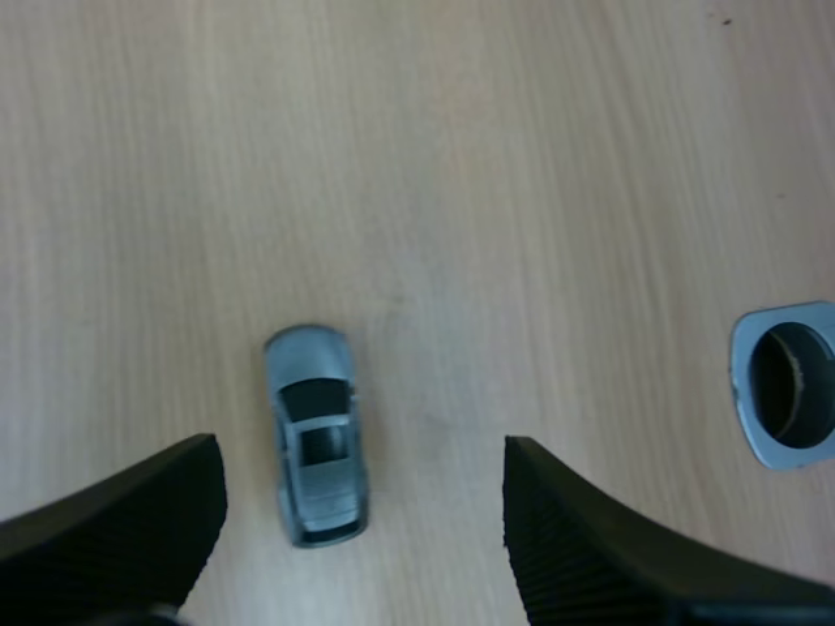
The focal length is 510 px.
Turn this photo 90° to the right: does the car end up below or above the round grey grommet?
=> Above.
If an object sitting exactly at the photo's centre swapped places with the round grey grommet, which way would the round grey grommet move, right or left?
=> Left.
Would the car need a longer hook than the round grey grommet to pull it in to the camera?
=> No.
